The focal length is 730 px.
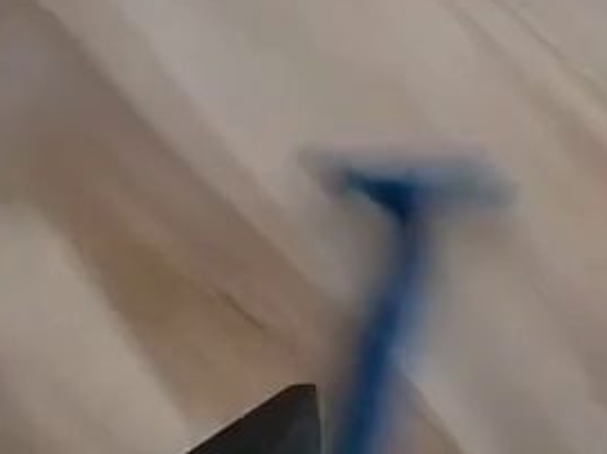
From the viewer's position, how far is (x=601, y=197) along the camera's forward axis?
16.0 cm

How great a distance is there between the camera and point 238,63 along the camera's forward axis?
0.190 m

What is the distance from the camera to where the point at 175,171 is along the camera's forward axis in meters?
0.181

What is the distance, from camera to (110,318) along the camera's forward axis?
170 millimetres

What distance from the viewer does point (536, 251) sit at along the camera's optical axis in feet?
0.518

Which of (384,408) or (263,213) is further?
(263,213)

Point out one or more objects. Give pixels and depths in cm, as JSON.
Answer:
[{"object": "blue razor", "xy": [372, 350], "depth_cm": 15.6}]

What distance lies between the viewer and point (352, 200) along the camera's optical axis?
171 millimetres

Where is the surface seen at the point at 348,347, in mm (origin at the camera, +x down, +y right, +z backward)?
(26, 10, -158)

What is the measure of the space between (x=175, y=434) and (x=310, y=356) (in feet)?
0.107

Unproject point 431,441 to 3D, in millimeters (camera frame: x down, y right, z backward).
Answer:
(45, 27, -147)

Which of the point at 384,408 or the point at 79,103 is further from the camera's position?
the point at 79,103

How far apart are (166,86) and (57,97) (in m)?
0.028

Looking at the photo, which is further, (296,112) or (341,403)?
(296,112)

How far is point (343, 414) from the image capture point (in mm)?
152

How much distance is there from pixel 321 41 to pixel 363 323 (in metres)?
0.074

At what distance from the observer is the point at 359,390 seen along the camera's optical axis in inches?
6.05
